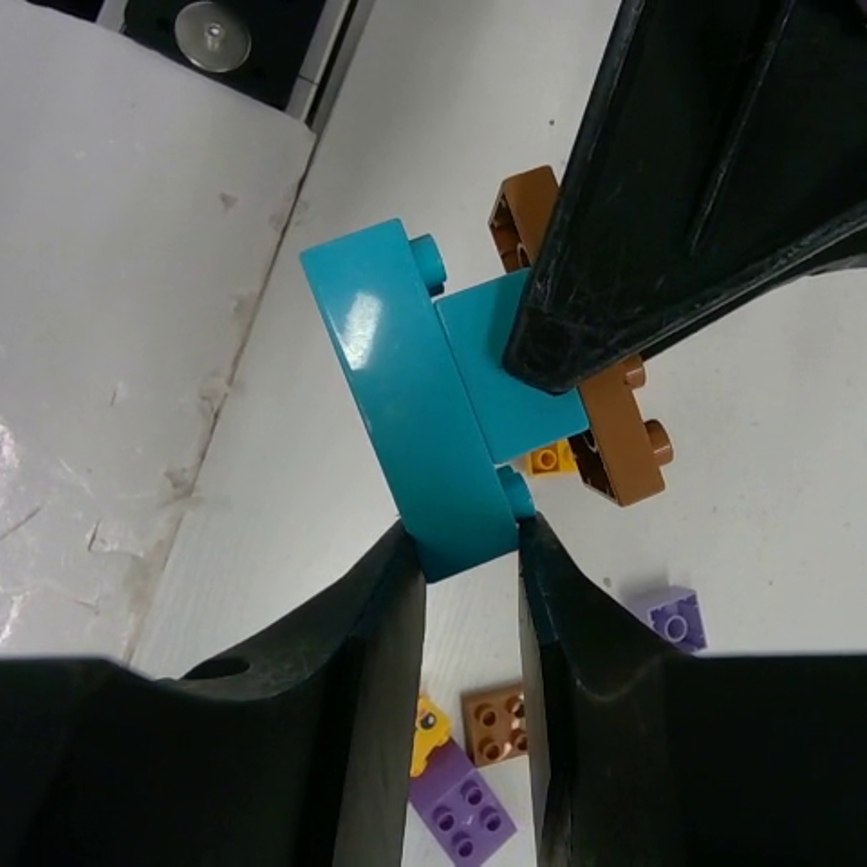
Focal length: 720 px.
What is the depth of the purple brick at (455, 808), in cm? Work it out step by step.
Physical size ≈ 3.2 cm
Endpoints: (429, 828), (488, 785)
Size in pixels = √((488 − 429)² + (828 − 785)²) = 73 px
Distance from the camera = focal length × physical size / size in pixels = 720 × 3.2 / 73 = 31.6 cm
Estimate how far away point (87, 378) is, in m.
0.284
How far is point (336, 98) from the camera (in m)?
0.330
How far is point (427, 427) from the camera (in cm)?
12.9
